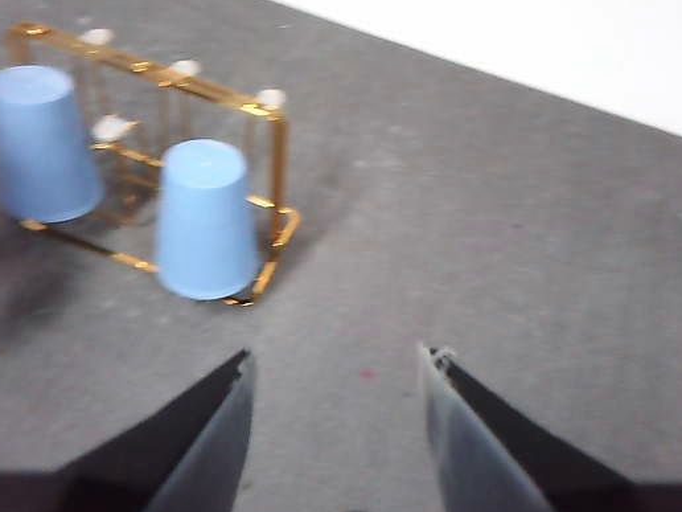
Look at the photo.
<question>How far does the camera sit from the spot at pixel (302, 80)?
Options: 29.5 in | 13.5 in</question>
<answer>29.5 in</answer>
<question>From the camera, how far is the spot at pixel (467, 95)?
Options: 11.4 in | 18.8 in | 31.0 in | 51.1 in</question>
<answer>31.0 in</answer>
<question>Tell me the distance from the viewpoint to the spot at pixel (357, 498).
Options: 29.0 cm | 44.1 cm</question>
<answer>44.1 cm</answer>
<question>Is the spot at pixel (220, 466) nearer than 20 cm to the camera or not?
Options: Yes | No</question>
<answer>Yes</answer>
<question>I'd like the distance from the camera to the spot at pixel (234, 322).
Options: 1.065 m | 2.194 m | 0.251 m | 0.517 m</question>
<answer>0.517 m</answer>
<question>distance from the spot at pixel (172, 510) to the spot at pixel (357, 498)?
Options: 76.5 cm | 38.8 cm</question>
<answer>38.8 cm</answer>
